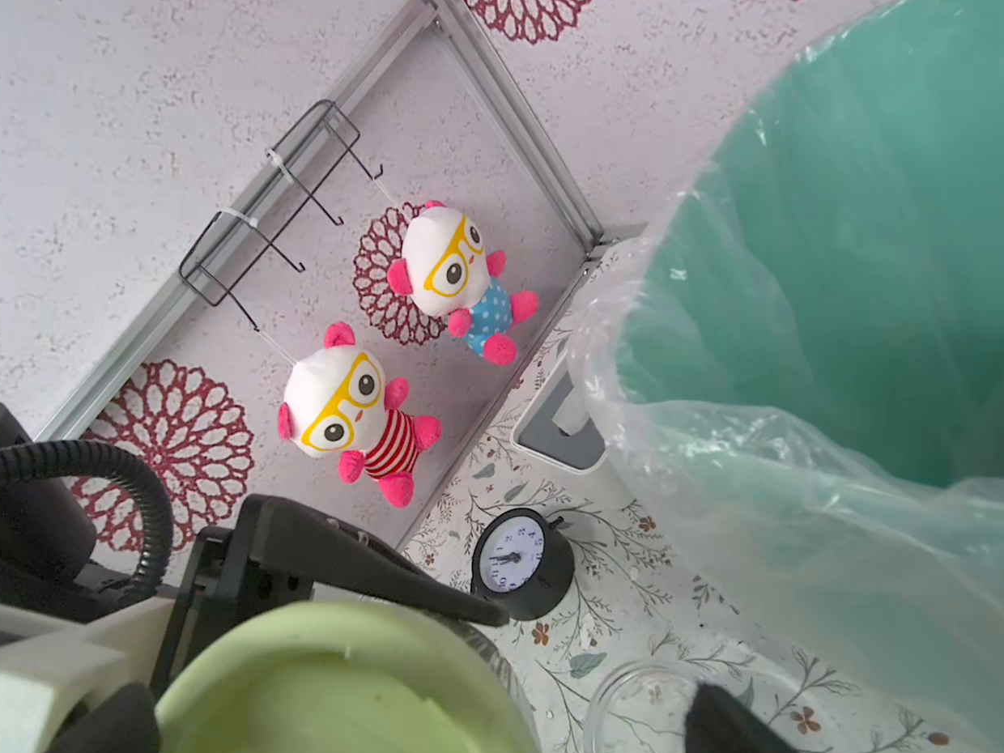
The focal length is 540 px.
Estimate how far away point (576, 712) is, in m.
0.410
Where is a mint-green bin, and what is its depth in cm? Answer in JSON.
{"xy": [912, 296], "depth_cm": 27.3}
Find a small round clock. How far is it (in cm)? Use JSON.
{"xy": [523, 556], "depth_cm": 48.7}
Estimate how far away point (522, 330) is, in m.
0.729
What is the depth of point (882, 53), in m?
0.225
